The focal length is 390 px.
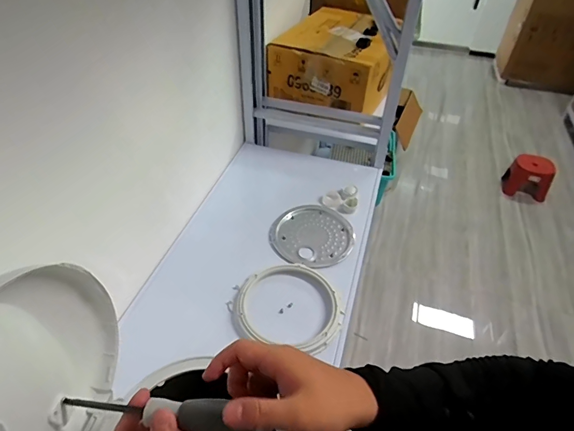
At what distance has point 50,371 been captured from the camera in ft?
1.254

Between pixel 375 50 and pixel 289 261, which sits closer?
pixel 289 261

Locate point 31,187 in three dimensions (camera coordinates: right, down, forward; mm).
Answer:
(-401, -44, 609)

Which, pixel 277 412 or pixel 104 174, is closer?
pixel 277 412

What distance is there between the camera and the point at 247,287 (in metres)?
0.757

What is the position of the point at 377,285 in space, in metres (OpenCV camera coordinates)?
(0.456, 0.354, 1.957)

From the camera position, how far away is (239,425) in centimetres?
31.1

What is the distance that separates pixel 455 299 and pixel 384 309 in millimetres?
497

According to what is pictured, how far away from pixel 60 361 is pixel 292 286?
452 mm

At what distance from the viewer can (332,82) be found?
1165 mm

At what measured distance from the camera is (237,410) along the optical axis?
1.038 ft

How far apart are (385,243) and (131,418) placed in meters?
1.948

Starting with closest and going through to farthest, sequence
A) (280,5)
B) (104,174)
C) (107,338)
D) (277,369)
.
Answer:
(277,369)
(107,338)
(104,174)
(280,5)

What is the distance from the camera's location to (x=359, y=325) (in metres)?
1.813

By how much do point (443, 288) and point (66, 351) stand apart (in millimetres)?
2040

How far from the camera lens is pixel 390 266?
204.9cm

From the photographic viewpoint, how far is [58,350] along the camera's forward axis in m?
0.398

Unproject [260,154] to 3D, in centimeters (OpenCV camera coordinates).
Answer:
(-7.8, -18.1, 115.5)

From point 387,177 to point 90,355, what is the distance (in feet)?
6.140

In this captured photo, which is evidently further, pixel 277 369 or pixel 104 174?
pixel 104 174

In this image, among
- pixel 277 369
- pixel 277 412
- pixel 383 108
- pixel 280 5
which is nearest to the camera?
pixel 277 412

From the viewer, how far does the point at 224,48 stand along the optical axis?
94.6 centimetres

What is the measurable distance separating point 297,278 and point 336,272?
0.273 feet
